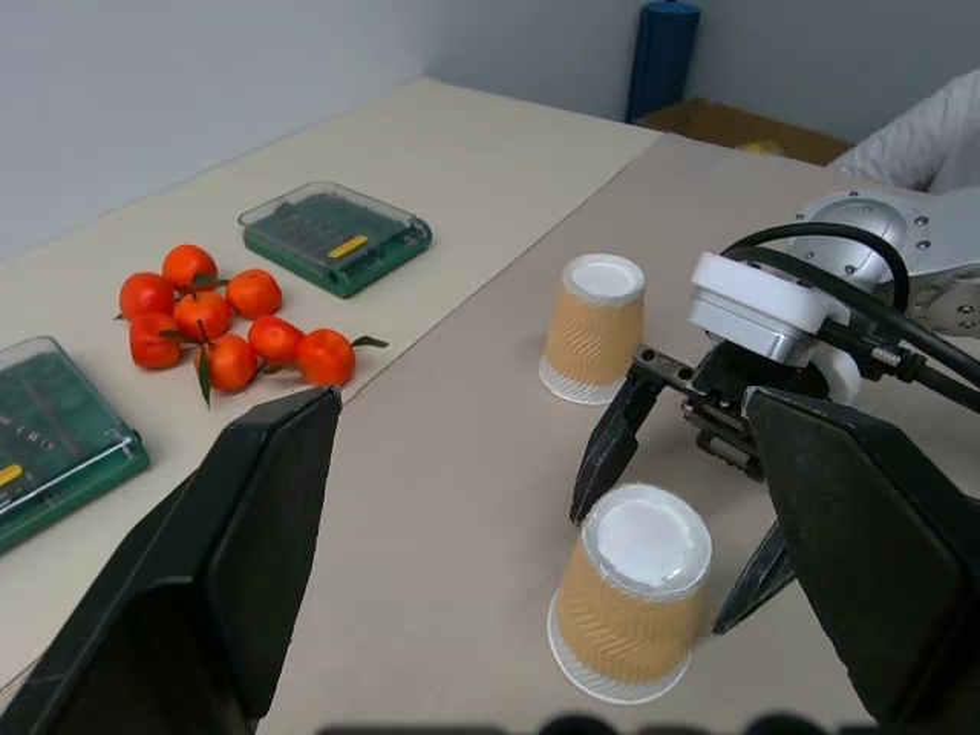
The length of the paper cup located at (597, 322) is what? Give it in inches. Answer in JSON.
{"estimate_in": 4.0}

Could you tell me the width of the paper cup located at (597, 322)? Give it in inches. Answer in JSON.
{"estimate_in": 2.4}

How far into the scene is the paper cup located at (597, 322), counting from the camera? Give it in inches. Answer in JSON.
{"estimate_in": 15.2}

